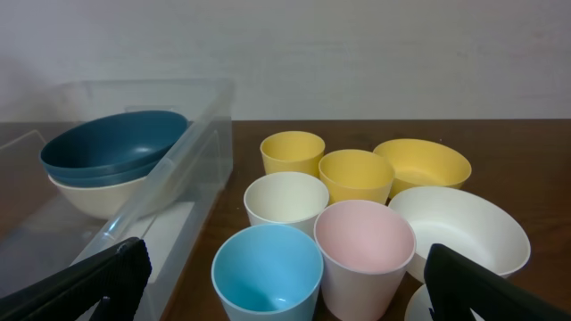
Query: After turning the printed photo 180 degrees, which side of the pink cup at column 366, row 241 is the light blue cup at column 268, row 259 on, left or right? Return JSON.
Result: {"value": "right"}
Query: If I'm facing the camera, should I look to my right or left of the light blue cup at column 268, row 259 to find the pink cup at column 366, row 241? Return JSON.
Result: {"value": "left"}
